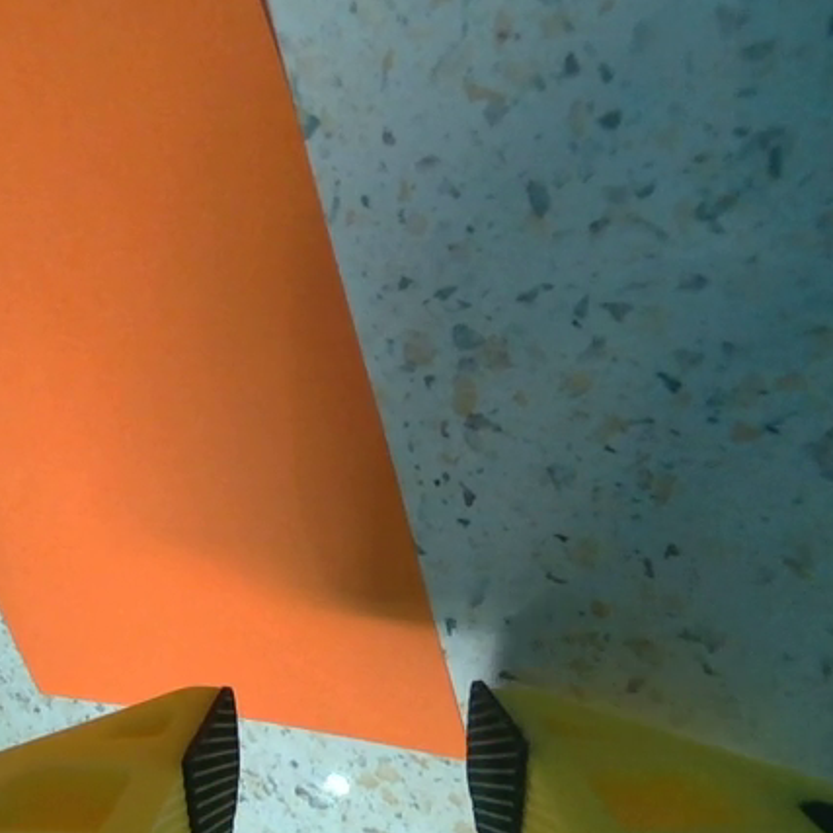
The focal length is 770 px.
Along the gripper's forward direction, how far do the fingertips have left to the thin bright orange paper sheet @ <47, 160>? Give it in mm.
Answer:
About 41 mm along the axis.
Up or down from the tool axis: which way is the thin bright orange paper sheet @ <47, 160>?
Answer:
In the gripper's own frame, the vertical direction toward the thin bright orange paper sheet @ <47, 160> is up.
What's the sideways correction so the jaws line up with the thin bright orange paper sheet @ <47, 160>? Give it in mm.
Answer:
For the thin bright orange paper sheet @ <47, 160>: 42 mm left.
